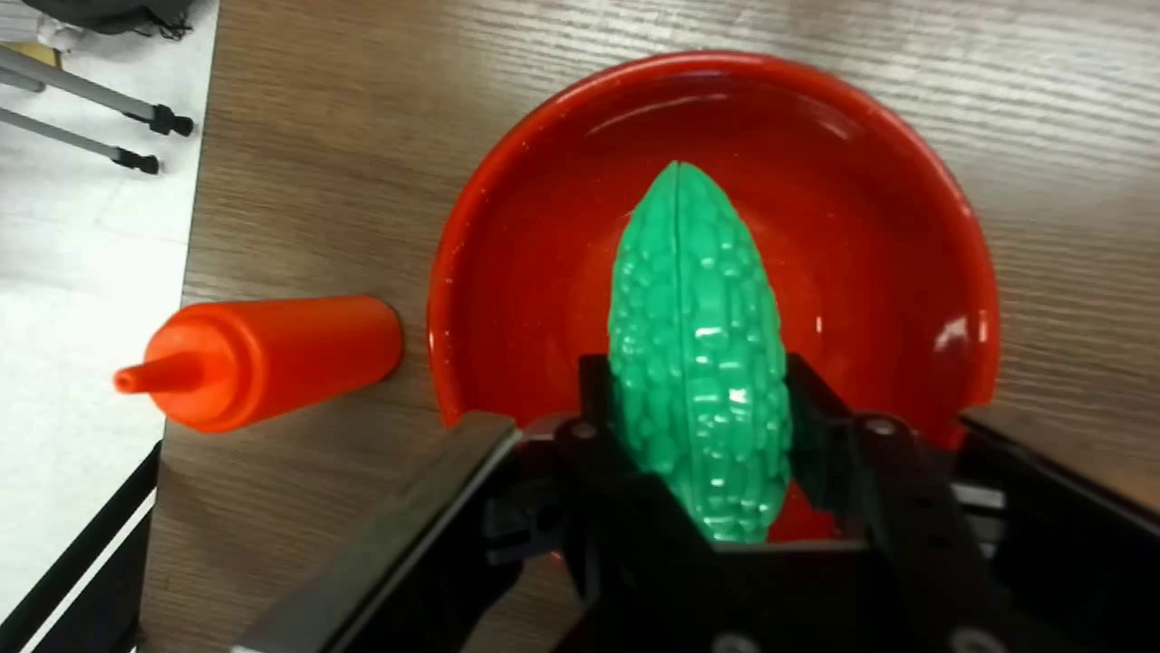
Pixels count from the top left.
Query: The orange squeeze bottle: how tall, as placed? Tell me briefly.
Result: The orange squeeze bottle rises 11 centimeters from the table.
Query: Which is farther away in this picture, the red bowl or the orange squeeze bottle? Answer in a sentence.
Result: Comparing how far the red bowl and the orange squeeze bottle are from the camera, the farther is the red bowl.
